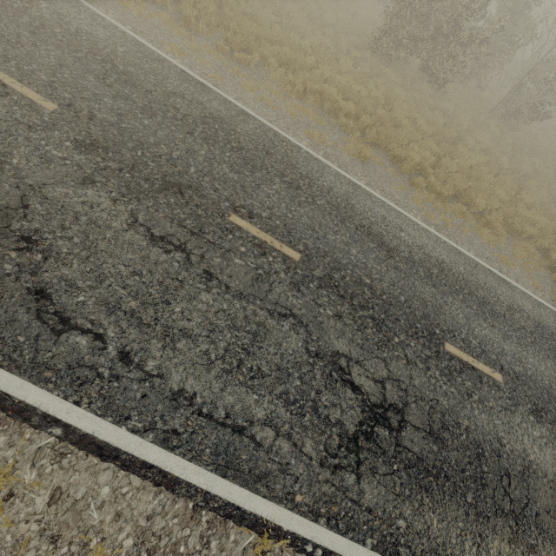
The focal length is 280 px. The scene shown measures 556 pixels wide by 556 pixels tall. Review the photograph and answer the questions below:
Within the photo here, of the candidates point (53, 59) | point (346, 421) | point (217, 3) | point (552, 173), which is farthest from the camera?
point (552, 173)

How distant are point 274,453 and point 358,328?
8.07ft

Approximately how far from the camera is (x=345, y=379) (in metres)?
4.46

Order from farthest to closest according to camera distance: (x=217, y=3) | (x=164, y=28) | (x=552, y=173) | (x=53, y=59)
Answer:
(x=552, y=173) → (x=217, y=3) → (x=164, y=28) → (x=53, y=59)

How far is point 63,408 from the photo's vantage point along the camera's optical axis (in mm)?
3084

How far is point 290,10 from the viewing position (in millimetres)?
11859

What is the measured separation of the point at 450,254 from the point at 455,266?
1.35 ft

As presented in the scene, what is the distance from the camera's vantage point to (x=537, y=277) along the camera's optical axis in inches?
366

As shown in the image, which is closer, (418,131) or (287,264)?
(287,264)

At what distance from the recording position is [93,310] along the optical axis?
3.60 metres

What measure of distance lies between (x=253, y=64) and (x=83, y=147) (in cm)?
643

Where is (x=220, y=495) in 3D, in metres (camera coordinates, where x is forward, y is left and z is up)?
(3.25, 0.67, -2.54)

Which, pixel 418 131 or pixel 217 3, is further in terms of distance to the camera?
pixel 418 131

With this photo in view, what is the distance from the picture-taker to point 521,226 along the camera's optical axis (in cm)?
1055

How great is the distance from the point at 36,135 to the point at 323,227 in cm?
521

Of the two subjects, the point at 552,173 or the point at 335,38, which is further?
the point at 552,173

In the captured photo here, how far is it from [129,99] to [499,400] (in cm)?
954

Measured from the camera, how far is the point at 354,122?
9.52m

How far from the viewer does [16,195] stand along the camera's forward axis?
3.90 m

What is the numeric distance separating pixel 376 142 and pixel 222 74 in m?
5.34

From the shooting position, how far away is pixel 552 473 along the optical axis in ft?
16.9

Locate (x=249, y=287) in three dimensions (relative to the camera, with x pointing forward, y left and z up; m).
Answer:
(4.58, 0.47, -0.16)

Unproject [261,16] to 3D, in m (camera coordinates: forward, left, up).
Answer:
(10.15, 0.62, 9.53)
